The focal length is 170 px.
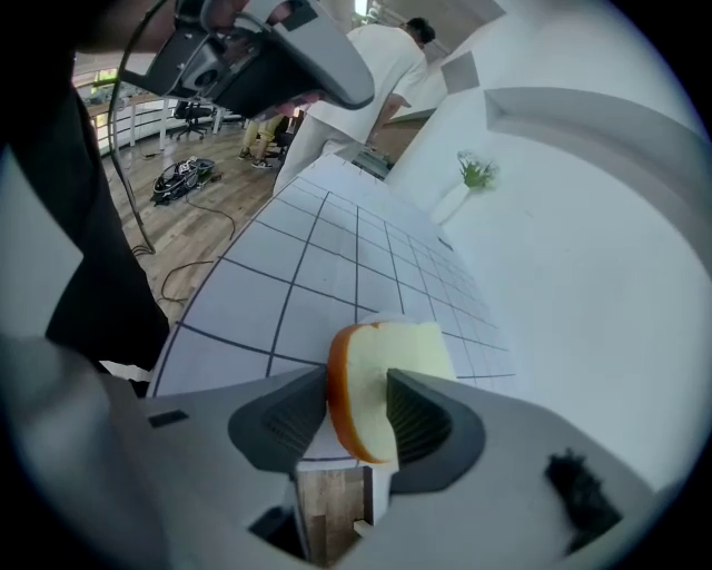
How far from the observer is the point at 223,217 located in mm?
939

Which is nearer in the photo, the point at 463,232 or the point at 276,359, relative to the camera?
the point at 276,359

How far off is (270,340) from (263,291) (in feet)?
0.147

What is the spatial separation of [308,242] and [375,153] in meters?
1.431

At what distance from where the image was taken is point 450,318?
26.2 centimetres

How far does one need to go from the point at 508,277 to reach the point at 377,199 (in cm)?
43.3

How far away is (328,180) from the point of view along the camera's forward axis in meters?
0.351

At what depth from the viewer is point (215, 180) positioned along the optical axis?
109.0cm

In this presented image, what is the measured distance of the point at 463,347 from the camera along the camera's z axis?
0.234 m

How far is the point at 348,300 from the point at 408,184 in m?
0.847

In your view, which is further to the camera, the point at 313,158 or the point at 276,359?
the point at 313,158

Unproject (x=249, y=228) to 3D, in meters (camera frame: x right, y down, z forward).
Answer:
(-0.121, -0.061, 0.165)

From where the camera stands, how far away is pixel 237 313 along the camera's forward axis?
0.115 m

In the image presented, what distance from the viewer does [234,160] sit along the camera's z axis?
143.5 cm

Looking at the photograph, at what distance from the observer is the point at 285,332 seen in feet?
0.417

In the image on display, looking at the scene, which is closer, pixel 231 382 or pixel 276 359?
pixel 231 382

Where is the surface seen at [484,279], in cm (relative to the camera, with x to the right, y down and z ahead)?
(39.7, -0.9, 45.2)
